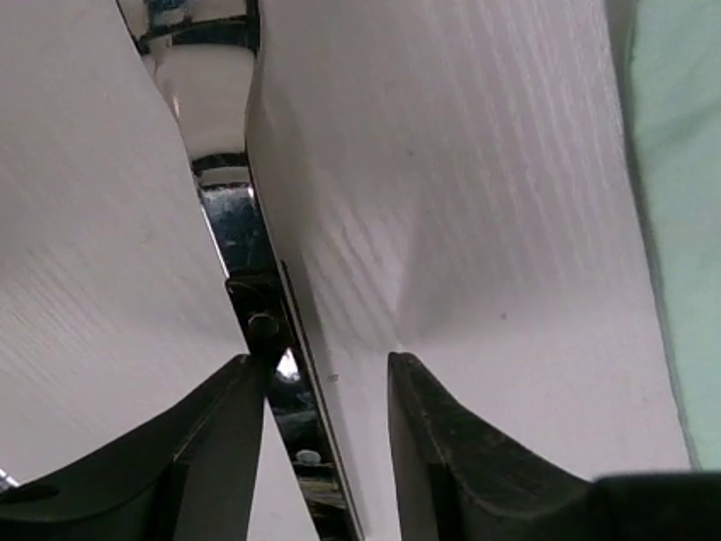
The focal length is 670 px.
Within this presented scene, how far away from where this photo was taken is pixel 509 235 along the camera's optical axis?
0.435 ft

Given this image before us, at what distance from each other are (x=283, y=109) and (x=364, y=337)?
57mm

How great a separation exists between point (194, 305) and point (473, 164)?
0.070 m

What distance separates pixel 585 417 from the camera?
6.38 inches

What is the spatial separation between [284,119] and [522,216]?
1.92 inches

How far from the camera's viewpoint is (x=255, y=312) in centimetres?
13.7

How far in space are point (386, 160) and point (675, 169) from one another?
2.05 inches

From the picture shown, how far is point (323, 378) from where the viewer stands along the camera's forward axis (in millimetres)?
162

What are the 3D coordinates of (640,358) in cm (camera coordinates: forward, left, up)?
(14.9, -6.3, -2.0)

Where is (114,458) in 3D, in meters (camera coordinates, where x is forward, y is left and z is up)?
(0.083, 0.031, -0.024)

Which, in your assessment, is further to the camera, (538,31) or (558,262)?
(558,262)

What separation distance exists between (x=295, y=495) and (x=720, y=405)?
0.115 metres

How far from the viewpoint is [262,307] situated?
136mm

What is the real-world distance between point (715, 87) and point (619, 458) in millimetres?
98

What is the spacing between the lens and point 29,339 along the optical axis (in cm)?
16.2

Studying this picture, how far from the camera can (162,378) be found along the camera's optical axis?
167 millimetres

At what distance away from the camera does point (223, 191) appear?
12.2 centimetres

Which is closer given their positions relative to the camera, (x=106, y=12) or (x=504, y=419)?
(x=106, y=12)

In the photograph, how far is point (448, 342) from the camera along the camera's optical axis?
5.95 inches

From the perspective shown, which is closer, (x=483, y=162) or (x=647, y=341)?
(x=483, y=162)

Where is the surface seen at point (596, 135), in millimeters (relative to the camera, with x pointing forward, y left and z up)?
(119, -42, 24)

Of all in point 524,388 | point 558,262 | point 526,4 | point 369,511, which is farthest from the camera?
point 369,511

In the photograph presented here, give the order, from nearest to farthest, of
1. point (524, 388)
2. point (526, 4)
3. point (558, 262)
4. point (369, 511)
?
point (526, 4)
point (558, 262)
point (524, 388)
point (369, 511)
